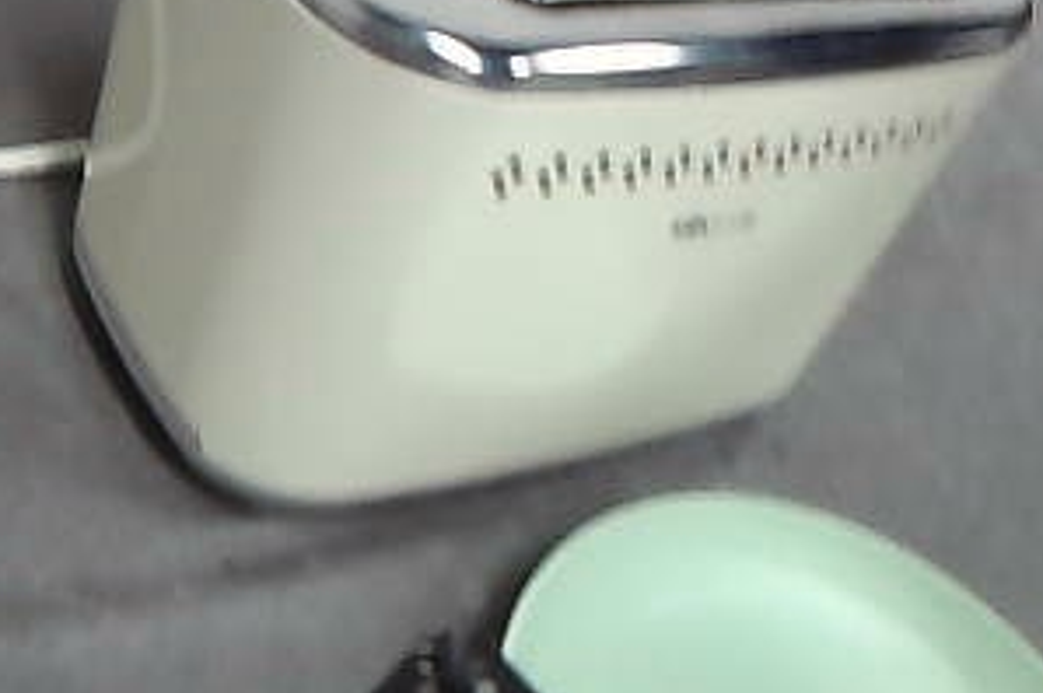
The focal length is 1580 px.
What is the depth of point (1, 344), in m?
0.49
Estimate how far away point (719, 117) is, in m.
0.40
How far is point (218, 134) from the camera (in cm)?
40.5
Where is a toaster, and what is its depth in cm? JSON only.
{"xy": [439, 218], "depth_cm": 38.5}
